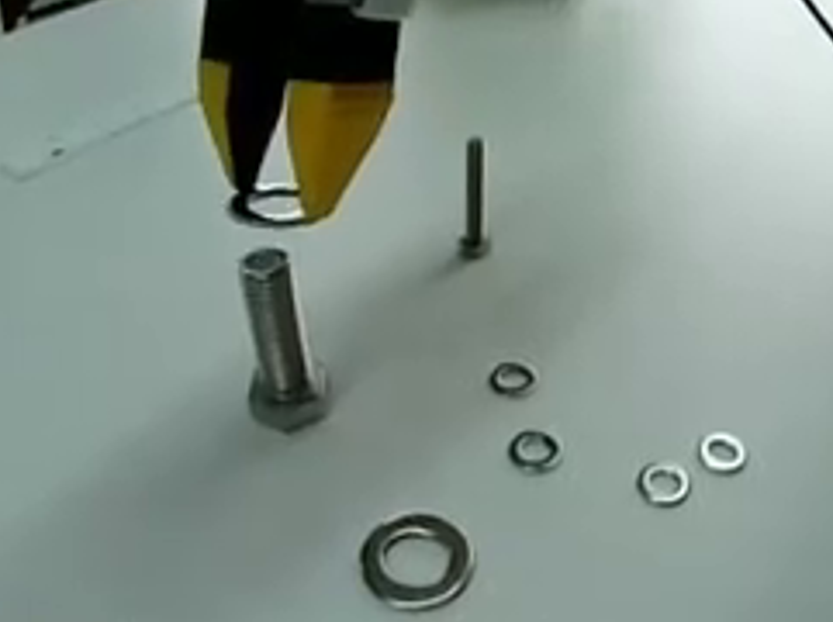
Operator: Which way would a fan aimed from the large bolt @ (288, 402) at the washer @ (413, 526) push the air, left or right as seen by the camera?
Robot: right
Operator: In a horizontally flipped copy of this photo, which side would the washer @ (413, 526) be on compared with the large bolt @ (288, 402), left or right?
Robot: left
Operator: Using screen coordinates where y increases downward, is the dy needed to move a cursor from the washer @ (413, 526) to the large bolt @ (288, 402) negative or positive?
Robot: negative
